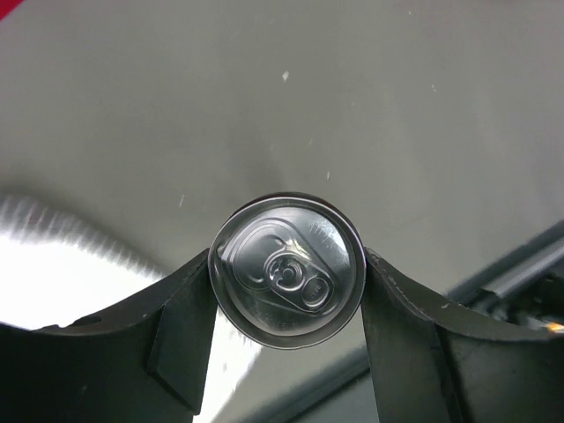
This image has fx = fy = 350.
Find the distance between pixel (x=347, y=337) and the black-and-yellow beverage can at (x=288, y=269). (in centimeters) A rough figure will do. The distance separating pixel (x=347, y=337) and the black-and-yellow beverage can at (x=288, y=269) is roughly 30 cm.
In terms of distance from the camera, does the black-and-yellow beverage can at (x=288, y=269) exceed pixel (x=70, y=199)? No.
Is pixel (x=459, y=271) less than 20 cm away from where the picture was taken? No.
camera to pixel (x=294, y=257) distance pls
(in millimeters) In camera coordinates, pixel (x=294, y=257) has a depth of 119 mm.
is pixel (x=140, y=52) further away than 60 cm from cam No.
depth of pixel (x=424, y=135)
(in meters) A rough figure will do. Looking through the camera, pixel (x=424, y=135) is about 0.39 m away.
